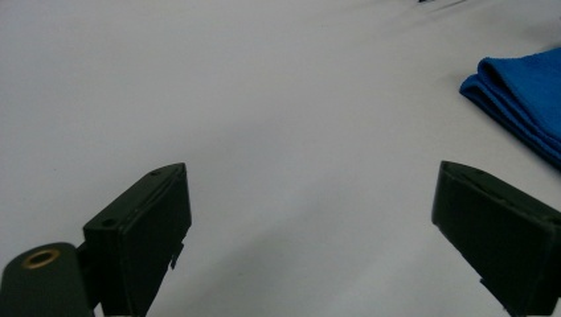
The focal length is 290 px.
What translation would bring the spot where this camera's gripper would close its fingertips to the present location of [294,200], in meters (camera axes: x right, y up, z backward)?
(-0.002, -0.017, -0.053)

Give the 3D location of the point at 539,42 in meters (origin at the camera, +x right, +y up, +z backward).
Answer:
(0.291, 0.131, -0.322)

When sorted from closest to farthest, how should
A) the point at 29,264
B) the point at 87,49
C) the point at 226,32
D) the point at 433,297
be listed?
the point at 29,264 → the point at 433,297 → the point at 87,49 → the point at 226,32

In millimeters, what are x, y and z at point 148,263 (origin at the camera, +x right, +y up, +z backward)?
(-32, -26, -70)

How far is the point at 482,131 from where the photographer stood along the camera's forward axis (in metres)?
0.219

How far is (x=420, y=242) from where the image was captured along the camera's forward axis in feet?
0.515

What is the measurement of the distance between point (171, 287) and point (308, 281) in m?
0.065

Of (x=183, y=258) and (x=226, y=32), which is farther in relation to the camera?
(x=226, y=32)

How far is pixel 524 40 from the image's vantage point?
0.322 metres

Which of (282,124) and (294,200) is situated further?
(282,124)

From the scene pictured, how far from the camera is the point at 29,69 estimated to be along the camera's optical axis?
218 millimetres

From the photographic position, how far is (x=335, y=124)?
0.209 meters

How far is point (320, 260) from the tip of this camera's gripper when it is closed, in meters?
0.056

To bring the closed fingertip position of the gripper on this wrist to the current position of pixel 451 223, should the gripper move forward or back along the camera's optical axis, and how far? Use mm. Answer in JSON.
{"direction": "back", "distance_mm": 28}

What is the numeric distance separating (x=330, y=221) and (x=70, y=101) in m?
0.196

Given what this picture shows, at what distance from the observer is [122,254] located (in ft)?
0.200

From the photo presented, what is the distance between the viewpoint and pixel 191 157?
179 mm

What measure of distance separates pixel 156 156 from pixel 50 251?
0.400 ft

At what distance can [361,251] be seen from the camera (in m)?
0.151

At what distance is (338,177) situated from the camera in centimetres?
18.0

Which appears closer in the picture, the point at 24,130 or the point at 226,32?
the point at 24,130

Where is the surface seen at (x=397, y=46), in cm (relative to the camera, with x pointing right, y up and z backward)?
(11.7, 11.3, -28.8)

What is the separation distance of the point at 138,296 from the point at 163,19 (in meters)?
0.288

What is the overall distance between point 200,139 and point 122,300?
0.136 meters

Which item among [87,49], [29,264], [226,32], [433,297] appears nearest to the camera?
[29,264]

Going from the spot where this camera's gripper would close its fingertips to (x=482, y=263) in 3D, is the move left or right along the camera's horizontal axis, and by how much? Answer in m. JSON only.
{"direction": "right", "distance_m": 0.044}

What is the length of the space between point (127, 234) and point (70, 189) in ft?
0.421
